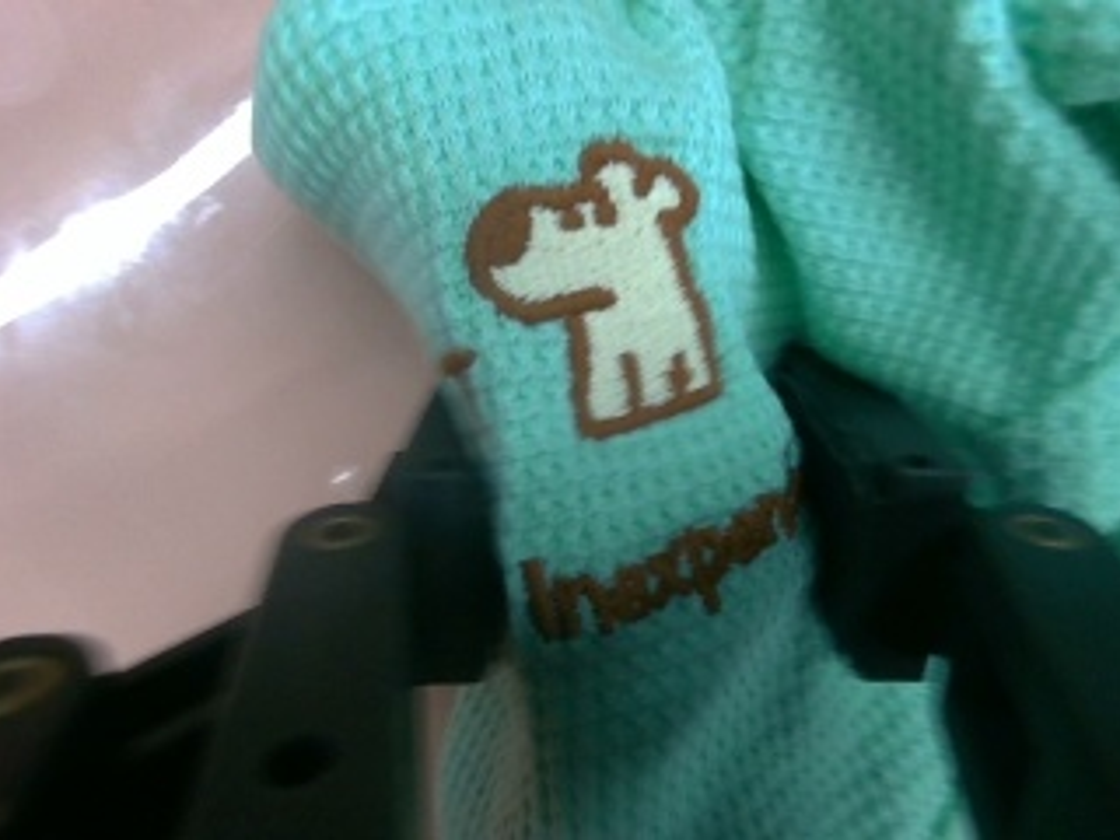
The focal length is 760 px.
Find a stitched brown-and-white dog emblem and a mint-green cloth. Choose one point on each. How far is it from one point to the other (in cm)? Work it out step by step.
Stitched brown-and-white dog emblem: at (607, 288), depth ≈ 7.5 cm
Mint-green cloth: at (978, 264), depth ≈ 8.2 cm
Difference in the image plane ≈ 4.1 cm
Depth difference = 8.2 - 7.5 = 0.7 cm
Straight-line distance = sqrt(difference in the image plane^2 + depth difference^2) = sqrt(4.1^2 + 0.7^2) = 4.2 cm
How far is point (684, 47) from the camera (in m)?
0.079
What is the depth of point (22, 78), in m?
0.100
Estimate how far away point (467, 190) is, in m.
0.072
